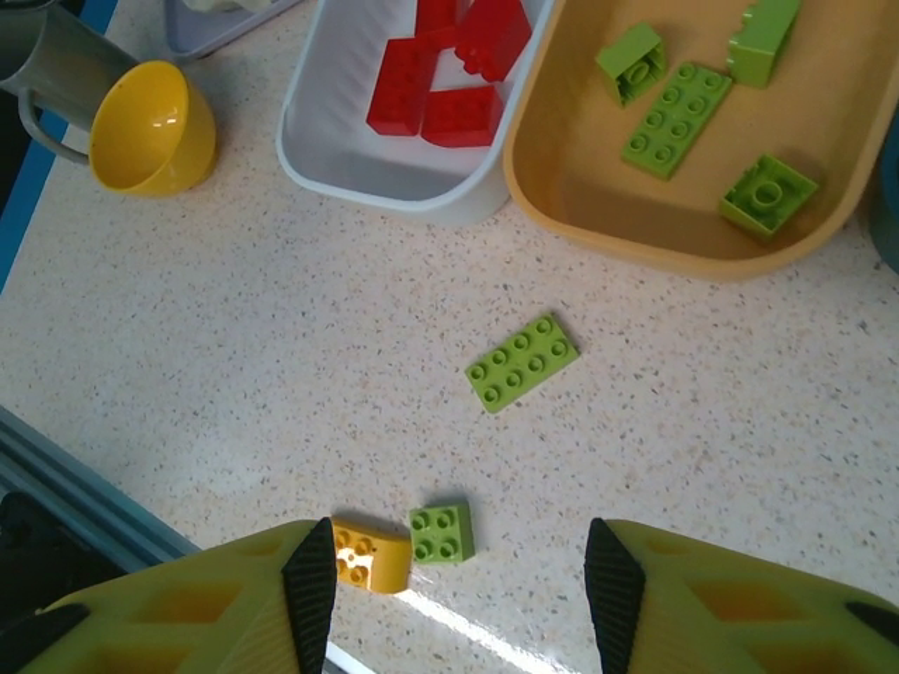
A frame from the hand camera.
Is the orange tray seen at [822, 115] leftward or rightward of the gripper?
right
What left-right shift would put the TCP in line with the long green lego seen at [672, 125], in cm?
12.2 to the right
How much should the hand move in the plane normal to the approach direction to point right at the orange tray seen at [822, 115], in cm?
19.5 to the right, 5.2 up
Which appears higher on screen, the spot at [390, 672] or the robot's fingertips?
the robot's fingertips
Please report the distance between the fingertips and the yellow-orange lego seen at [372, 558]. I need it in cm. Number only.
26.2
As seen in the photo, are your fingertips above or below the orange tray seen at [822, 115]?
below
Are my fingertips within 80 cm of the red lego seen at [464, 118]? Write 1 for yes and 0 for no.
1
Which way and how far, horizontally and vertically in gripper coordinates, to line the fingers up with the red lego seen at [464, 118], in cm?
0.5 to the right, 4.6 up
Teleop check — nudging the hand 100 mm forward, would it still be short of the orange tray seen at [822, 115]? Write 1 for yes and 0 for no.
1
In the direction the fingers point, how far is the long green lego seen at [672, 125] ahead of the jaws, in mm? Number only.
262
